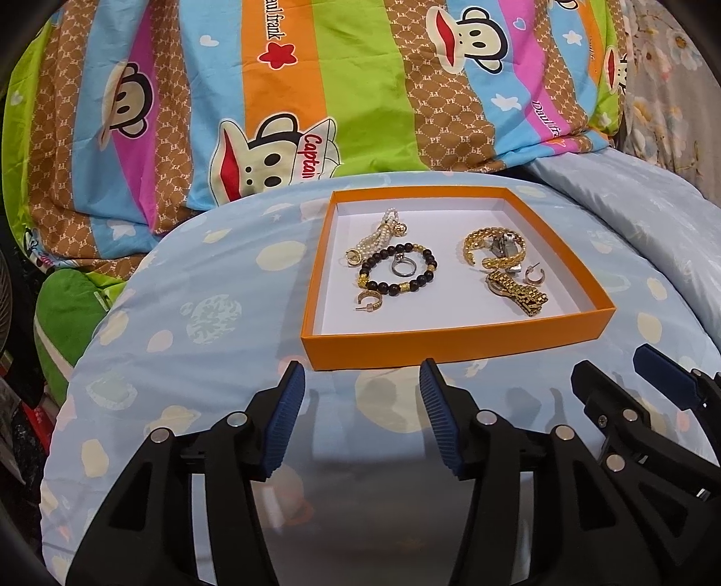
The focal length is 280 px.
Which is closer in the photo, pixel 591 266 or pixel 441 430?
pixel 441 430

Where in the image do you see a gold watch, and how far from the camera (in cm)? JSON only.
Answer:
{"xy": [516, 293], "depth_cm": 18.4}

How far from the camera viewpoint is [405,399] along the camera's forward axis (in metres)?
0.14

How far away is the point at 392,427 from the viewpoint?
0.427 ft

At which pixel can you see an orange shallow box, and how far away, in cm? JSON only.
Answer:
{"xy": [455, 344], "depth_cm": 14.2}

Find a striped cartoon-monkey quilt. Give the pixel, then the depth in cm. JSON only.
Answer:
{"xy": [316, 90], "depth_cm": 36.7}

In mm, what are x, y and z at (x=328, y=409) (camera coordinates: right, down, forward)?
(-17, 64, 141)

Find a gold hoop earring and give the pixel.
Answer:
(370, 301)

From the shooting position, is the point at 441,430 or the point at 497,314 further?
the point at 497,314

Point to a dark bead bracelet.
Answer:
(399, 275)

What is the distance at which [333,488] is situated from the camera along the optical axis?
0.11m

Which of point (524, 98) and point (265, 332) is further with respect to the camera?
point (524, 98)

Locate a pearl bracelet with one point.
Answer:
(383, 235)

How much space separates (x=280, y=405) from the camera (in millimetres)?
84

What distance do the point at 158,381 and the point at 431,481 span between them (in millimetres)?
191

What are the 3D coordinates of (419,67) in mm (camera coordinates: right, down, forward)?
(108, -415, 378)

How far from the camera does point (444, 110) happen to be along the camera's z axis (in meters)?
0.40

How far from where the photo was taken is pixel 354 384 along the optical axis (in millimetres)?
151

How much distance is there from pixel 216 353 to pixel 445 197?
0.28 meters

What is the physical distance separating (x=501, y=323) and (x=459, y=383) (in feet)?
0.13

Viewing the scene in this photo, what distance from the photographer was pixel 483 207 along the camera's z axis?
296 mm

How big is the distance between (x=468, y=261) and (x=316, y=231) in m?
0.15

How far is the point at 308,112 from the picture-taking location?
1.226ft
